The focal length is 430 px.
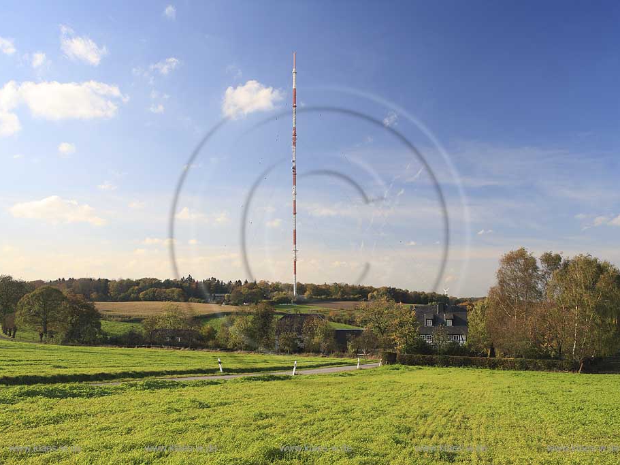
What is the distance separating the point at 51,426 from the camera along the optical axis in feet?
47.3

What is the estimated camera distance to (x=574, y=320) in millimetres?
45902

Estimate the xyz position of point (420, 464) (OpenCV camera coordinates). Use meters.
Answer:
(3.00, 6.28, 11.41)

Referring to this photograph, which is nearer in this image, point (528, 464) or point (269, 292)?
point (528, 464)

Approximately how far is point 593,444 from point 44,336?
82905 millimetres

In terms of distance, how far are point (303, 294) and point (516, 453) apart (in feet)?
60.3

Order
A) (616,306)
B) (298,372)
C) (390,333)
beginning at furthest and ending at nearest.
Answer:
(390,333)
(616,306)
(298,372)

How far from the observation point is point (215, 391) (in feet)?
77.4

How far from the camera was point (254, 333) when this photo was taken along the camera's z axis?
71.4m

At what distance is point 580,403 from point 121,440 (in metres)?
22.7

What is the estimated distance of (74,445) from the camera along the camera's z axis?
12350 mm

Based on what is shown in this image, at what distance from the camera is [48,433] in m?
13.6

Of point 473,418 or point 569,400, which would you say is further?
point 569,400

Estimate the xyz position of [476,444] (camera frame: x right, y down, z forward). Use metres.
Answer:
(5.48, 6.97, 13.83)

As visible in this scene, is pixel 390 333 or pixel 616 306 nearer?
pixel 616 306

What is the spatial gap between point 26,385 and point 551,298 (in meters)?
53.1

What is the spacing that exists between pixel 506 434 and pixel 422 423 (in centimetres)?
302

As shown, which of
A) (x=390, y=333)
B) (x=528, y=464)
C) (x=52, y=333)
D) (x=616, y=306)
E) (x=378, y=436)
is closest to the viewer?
(x=528, y=464)

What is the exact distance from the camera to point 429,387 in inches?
1113

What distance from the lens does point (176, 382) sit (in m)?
26.2

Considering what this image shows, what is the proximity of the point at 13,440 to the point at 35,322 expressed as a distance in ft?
228

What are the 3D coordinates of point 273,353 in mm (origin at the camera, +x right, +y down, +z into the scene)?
(-5871, 19829, 69728)

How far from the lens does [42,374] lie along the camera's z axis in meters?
26.3
